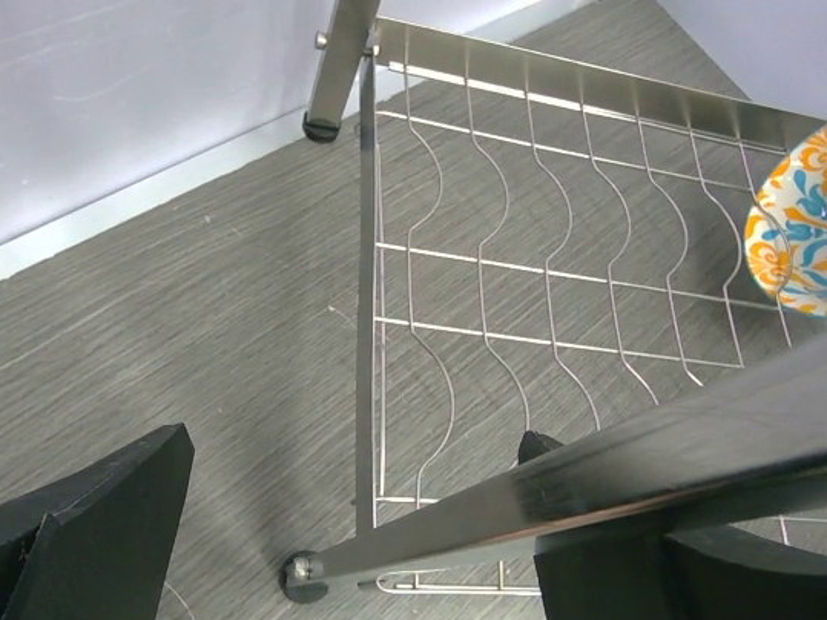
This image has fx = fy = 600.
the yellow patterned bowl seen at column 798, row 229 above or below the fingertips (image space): above
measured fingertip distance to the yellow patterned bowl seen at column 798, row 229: 14.4 inches
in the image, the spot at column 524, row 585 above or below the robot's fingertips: below
